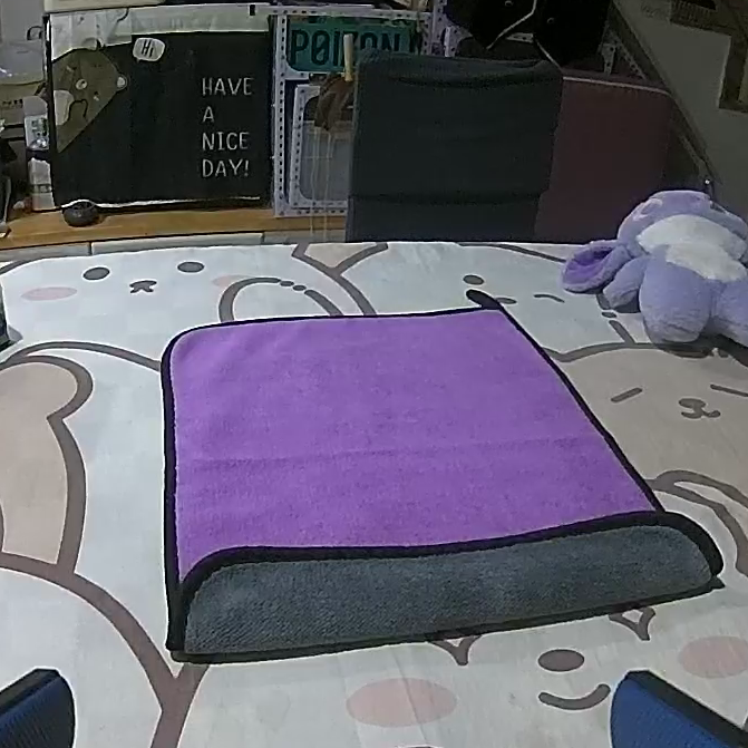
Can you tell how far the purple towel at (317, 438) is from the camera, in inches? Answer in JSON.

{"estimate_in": 20.6}

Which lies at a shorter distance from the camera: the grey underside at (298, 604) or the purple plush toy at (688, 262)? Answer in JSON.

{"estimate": "grey underside"}

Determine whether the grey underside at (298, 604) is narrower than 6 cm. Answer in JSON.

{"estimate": true}

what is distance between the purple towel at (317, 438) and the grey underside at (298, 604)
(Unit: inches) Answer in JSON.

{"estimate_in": 6.3}

